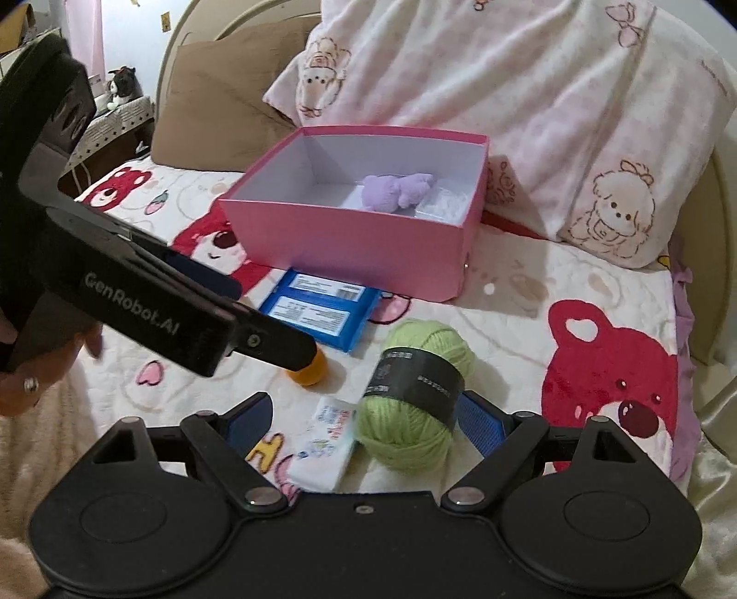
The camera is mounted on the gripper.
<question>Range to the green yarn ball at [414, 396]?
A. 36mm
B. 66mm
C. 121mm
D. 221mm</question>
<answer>D</answer>
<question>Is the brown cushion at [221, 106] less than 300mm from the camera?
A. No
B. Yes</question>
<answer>A</answer>
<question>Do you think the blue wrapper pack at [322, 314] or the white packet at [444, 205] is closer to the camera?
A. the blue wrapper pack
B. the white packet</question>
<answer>A</answer>
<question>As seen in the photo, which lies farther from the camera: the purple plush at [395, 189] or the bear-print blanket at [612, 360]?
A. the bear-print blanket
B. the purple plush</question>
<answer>B</answer>
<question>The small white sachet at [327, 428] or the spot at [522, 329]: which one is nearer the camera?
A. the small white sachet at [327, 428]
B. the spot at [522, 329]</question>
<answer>A</answer>
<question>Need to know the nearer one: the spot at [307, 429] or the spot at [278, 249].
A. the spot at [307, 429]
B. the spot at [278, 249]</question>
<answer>A</answer>
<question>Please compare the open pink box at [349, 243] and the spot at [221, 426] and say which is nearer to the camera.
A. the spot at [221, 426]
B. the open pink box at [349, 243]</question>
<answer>A</answer>
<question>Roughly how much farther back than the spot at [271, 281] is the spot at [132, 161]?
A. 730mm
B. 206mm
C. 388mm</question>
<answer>C</answer>
